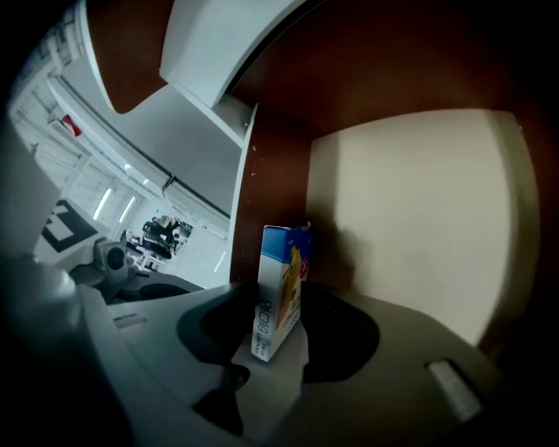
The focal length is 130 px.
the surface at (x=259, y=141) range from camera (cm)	13
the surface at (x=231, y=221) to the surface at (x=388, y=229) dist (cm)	15
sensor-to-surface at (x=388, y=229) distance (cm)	11
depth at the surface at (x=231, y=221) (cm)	13
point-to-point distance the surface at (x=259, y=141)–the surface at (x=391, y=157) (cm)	14
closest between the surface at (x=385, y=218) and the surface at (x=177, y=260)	surface at (x=385, y=218)
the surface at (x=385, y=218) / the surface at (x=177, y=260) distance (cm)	387
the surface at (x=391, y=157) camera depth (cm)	10
